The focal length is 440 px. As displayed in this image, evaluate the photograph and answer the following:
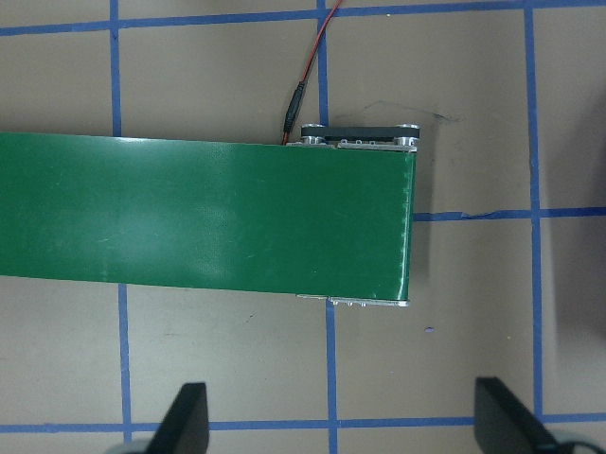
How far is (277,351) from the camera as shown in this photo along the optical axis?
1.704 ft

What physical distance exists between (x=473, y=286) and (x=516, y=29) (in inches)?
11.84

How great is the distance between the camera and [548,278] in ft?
1.673

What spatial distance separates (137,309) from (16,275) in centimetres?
13.1

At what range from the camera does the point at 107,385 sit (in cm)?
52.4

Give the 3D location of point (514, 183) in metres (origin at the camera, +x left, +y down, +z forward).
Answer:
(-0.239, -0.047, 0.508)

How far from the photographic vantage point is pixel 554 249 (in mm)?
509

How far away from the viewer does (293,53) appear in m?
0.509

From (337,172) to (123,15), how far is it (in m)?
0.322

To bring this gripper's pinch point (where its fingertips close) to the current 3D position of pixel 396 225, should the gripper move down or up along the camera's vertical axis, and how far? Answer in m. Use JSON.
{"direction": "up", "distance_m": 0.059}

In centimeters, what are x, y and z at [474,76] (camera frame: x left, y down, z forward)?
(-19.2, -17.2, 50.5)

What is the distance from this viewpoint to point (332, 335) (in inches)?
20.37

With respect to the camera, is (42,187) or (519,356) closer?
(42,187)

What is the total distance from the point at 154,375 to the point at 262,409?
0.135 m

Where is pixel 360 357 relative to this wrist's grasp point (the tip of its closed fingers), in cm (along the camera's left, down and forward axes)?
(-5.0, 9.7, 35.8)

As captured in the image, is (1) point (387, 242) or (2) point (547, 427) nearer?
(1) point (387, 242)

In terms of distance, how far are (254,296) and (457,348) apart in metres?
0.248

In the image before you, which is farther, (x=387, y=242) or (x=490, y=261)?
(x=490, y=261)

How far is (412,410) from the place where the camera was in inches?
20.38

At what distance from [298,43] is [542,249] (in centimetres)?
37.2

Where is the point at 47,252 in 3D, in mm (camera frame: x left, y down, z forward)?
(269, 29, 449)

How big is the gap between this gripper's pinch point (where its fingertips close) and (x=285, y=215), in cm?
29.4

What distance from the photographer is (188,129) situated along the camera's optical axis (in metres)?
0.513

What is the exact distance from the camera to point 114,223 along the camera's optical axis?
0.448 metres

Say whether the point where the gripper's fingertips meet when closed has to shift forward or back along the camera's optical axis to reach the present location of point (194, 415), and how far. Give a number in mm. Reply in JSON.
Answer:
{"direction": "back", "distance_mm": 31}
